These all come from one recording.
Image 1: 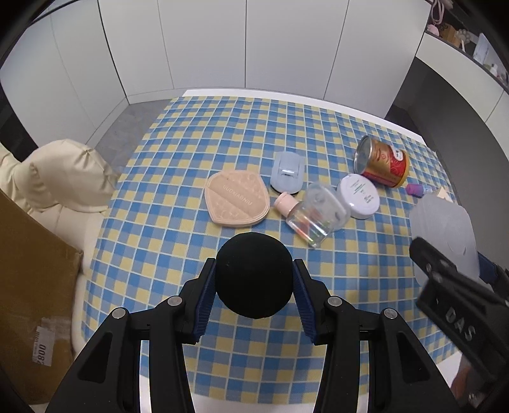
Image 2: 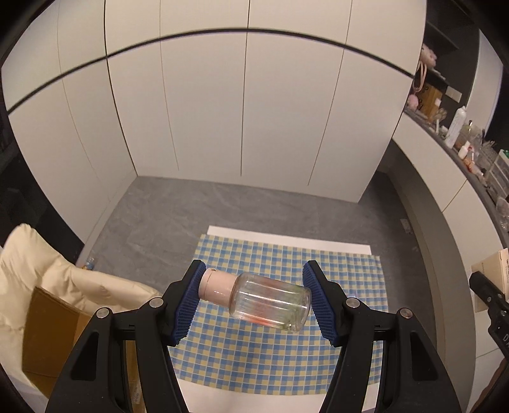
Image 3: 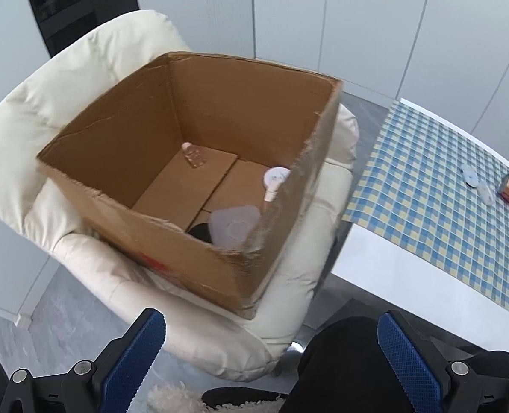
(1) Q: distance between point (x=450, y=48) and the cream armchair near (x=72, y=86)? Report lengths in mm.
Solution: roughly 1418 mm
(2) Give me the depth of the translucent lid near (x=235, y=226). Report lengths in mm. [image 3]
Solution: roughly 393 mm
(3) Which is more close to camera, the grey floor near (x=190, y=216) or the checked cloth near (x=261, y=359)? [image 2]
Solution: the checked cloth
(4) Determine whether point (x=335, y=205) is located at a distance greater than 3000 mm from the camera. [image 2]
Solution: no
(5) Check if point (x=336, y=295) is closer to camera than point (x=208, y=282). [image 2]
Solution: yes
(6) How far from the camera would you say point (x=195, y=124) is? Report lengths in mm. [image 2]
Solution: roughly 1053 mm
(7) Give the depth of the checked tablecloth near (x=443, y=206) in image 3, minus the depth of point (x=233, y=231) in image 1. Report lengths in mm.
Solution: 197 mm
